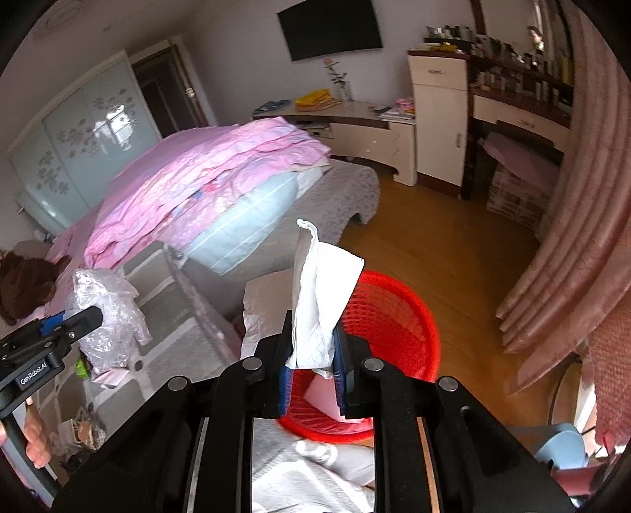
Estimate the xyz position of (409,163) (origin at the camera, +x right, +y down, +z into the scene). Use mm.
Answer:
(551, -546, 1228)

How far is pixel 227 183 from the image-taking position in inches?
30.99

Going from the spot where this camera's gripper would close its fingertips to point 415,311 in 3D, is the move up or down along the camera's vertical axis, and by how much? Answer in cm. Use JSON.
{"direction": "down", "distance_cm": 2.3}

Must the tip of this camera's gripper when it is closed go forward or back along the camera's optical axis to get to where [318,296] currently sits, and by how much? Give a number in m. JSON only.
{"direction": "back", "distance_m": 0.030}

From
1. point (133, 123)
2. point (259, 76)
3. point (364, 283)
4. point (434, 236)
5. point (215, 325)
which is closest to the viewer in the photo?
point (364, 283)

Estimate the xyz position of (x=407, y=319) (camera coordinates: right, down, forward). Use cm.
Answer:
(11.8, 7.4, 28.2)

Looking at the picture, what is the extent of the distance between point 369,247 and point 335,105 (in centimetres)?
119.1

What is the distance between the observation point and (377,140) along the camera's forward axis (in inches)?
49.86

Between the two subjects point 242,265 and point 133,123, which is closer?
point 242,265

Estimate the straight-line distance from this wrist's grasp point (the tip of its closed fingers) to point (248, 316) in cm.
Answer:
5.0

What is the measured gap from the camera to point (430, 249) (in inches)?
38.51

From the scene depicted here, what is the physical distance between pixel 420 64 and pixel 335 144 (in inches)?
33.91

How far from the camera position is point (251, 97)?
8.031 ft

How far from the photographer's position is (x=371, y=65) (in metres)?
1.225

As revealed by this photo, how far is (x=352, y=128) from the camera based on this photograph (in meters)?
1.334

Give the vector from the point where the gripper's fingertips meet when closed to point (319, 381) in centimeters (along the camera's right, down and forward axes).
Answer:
(0.8, 13.7, 18.8)

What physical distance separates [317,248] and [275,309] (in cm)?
6.9

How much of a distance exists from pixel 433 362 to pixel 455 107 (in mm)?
1124

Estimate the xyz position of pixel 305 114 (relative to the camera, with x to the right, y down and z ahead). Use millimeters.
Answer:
(-54, -1050, 1532)

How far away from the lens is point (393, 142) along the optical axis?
1202 millimetres

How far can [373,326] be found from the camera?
1.195ft

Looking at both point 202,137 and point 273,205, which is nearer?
point 273,205

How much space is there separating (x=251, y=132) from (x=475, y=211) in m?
1.152

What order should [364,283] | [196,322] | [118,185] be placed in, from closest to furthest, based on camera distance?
[196,322] → [364,283] → [118,185]

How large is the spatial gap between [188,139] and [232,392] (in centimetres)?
166.4

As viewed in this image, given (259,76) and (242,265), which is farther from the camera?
(259,76)

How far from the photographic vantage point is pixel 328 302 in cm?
10.0
